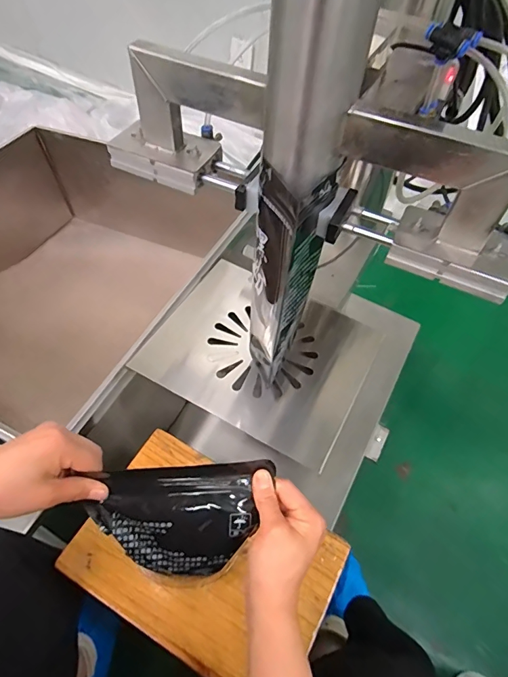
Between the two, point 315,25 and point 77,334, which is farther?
point 77,334

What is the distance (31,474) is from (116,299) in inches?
33.32

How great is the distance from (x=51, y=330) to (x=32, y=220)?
44.0 centimetres

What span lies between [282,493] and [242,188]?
0.295m

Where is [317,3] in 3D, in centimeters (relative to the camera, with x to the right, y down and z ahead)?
(4.2, -22.4, 28.6)

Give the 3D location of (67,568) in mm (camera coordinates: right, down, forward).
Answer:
(-230, 283, 527)

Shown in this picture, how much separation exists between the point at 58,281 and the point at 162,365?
52.7 centimetres

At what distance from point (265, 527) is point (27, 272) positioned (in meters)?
1.108

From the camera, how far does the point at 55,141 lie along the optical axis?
1.185 metres

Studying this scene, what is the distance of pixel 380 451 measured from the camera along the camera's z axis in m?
1.028

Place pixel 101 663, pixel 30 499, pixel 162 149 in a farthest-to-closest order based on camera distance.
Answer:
1. pixel 101 663
2. pixel 162 149
3. pixel 30 499

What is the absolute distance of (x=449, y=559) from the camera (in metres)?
0.892

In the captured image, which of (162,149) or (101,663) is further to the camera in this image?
(101,663)

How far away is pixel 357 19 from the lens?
291 millimetres

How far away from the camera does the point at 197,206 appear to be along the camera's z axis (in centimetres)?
126.8

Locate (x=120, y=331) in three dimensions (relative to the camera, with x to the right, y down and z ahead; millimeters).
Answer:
(-343, -18, 1097)

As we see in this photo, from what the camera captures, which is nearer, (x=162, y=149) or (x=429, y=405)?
(x=162, y=149)

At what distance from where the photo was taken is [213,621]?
50.4cm

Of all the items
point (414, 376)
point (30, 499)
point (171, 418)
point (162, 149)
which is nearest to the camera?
point (30, 499)

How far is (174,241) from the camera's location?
1.377 metres

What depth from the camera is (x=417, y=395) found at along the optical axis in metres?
1.117

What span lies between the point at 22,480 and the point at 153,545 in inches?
5.65

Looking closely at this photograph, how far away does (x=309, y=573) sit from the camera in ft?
1.791
